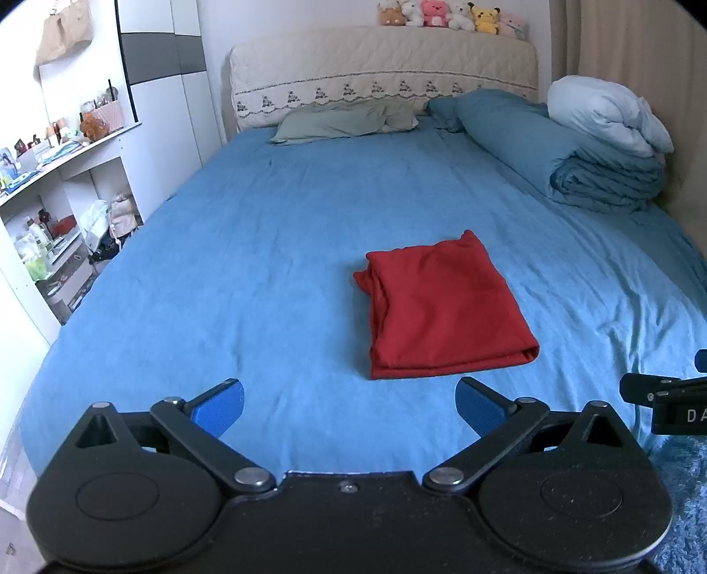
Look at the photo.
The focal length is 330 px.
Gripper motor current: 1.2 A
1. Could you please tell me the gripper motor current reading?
The gripper motor current is 1.2 A.
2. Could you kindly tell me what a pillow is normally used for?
A pillow is normally used to support the head while resting or sleeping.
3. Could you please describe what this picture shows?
A robot gripper is facing a bed in a bedroom, with folded fabric lying on the sheet, bedding and a pillow near the headboard, and a cluttered desk to the left.
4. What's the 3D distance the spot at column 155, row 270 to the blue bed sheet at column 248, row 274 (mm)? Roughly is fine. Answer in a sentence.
A string stretched from the spot at column 155, row 270 to the blue bed sheet at column 248, row 274 would measure 204 mm.
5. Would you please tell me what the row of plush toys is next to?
The plush toys are lined up next to the top of the headboard, just above and behind it.
